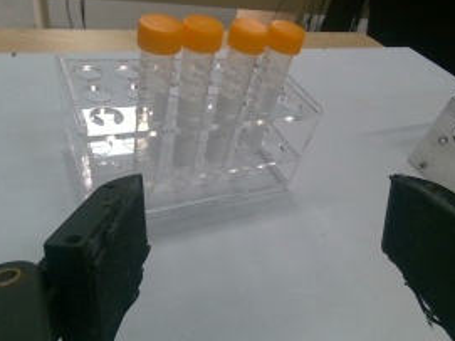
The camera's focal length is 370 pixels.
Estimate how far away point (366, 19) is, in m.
1.50
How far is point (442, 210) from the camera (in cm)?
8.0
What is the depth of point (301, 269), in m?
0.24
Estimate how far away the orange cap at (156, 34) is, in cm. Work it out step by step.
True span ≈ 1.9 cm
Edge pixels: (138, 34), (180, 34)
Span in pixels = 180 − 138 = 42 px
Distance from the camera = focal length × true span ÷ span in pixels = 370 × 1.9 ÷ 42 = 16.7 cm
